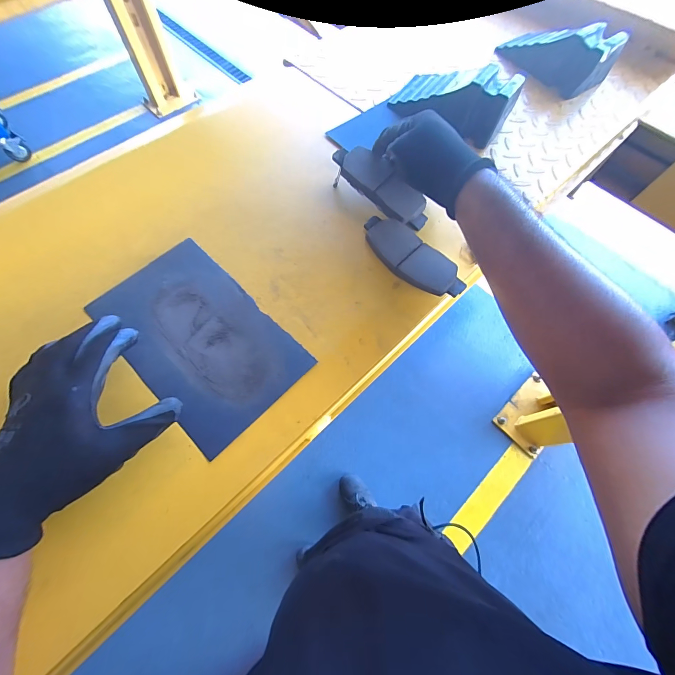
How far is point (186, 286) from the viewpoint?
1.230ft

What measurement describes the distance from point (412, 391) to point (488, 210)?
123.9 centimetres

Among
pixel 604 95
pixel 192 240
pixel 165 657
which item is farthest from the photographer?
pixel 165 657

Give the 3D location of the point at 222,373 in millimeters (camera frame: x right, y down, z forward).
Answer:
(-119, 37, 335)

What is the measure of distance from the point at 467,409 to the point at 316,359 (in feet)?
4.172

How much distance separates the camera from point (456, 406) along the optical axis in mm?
1427

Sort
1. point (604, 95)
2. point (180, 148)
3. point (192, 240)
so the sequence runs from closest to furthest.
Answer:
point (192, 240), point (180, 148), point (604, 95)

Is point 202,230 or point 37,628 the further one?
point 202,230

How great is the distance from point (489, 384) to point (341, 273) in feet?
4.220

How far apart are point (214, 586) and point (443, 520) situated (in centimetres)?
88.6

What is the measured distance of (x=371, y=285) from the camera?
0.383m

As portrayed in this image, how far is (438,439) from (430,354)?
1.253 ft

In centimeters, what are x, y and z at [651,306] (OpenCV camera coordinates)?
(167.4, -16.5, 172.7)

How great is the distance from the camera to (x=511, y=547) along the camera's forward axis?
4.144ft

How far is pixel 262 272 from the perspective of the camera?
38.6cm

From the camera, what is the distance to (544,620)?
1129 millimetres

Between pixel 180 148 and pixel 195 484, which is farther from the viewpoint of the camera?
pixel 180 148

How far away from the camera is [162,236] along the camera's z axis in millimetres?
410

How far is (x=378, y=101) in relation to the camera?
0.531m

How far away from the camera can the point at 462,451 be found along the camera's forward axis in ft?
4.523

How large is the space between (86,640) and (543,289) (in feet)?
1.561

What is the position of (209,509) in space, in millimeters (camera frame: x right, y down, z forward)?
(-116, 156, 294)

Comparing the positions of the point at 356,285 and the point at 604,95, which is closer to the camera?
the point at 356,285
